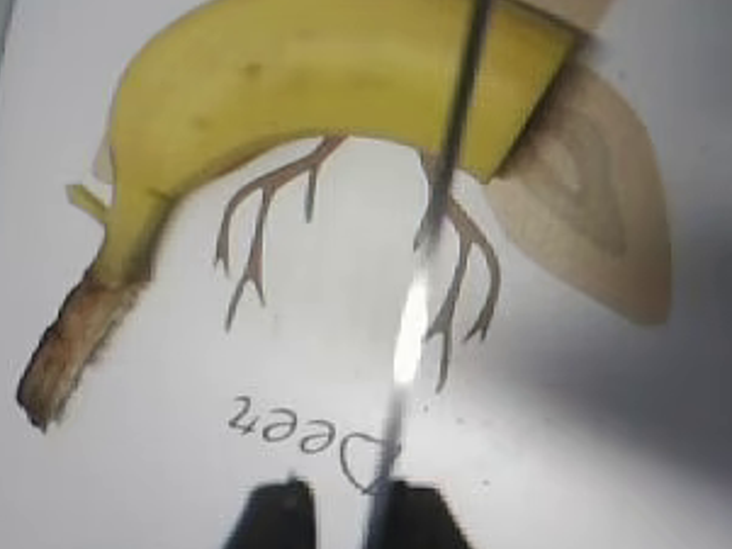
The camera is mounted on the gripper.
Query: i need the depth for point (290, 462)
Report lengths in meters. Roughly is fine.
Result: 0.29 m.
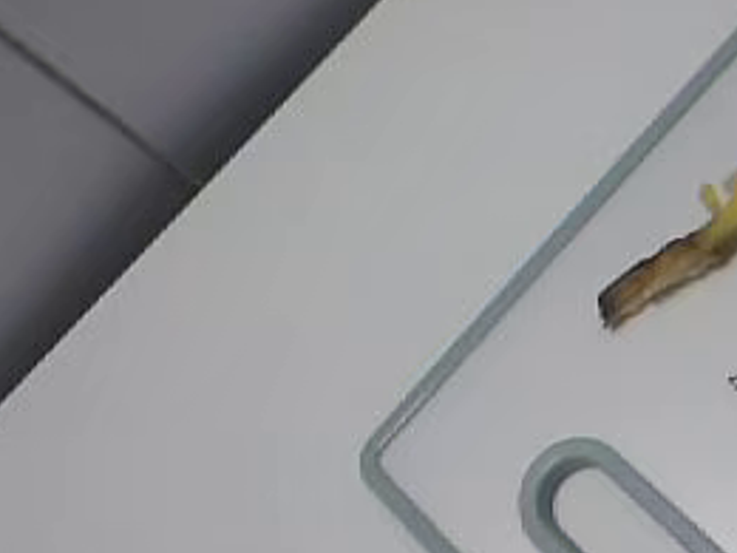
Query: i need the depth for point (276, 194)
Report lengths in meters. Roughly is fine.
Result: 0.59 m.
